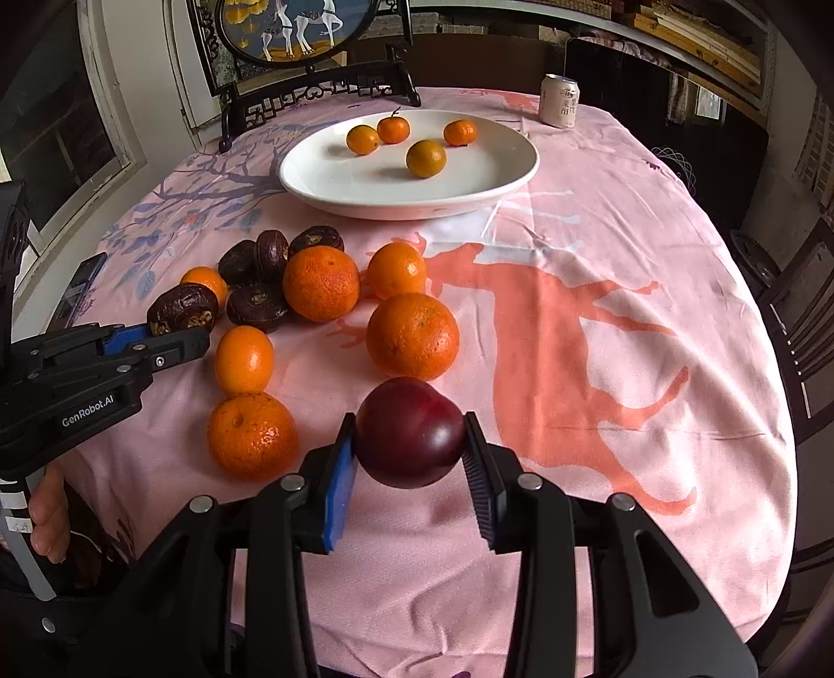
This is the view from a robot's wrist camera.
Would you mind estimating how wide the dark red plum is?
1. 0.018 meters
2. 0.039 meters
2

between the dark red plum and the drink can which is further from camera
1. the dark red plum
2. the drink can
2

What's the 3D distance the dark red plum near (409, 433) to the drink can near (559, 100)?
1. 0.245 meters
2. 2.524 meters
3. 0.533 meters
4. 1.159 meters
3

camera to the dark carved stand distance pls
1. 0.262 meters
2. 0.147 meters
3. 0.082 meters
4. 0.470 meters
4

